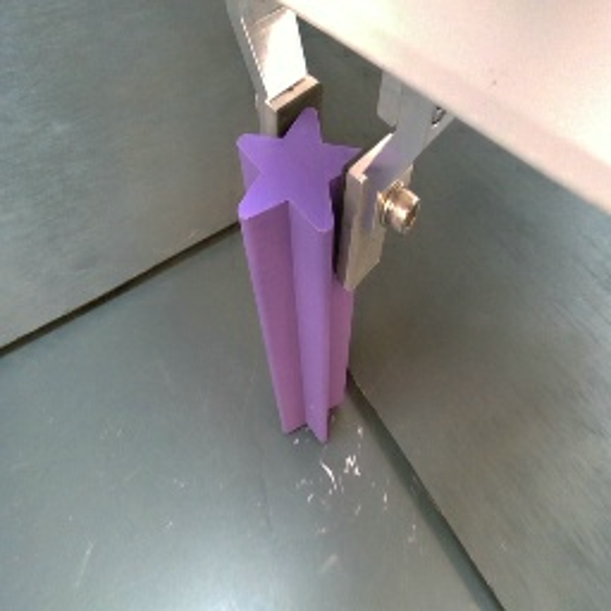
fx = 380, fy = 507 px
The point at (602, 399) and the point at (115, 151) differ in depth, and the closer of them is the point at (602, 399).
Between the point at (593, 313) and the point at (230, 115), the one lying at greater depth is the point at (230, 115).
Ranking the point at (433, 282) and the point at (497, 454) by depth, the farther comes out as the point at (433, 282).
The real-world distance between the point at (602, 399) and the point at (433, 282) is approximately 90mm.
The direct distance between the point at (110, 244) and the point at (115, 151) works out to 53mm.
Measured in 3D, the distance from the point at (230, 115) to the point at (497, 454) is 268mm.
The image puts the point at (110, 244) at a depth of 283mm.
